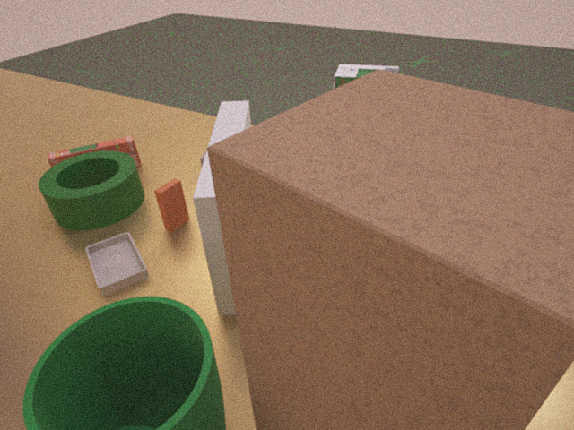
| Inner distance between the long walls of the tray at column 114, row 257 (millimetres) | 45 |
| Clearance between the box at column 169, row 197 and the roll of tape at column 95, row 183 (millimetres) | 62 |
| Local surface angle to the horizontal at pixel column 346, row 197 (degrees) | 0 |
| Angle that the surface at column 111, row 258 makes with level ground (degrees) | 0 |
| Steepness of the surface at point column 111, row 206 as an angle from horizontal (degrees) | 90 |
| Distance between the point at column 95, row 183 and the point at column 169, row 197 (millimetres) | 167 |
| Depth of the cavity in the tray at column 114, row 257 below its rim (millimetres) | 9 |
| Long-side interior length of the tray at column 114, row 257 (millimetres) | 71 |
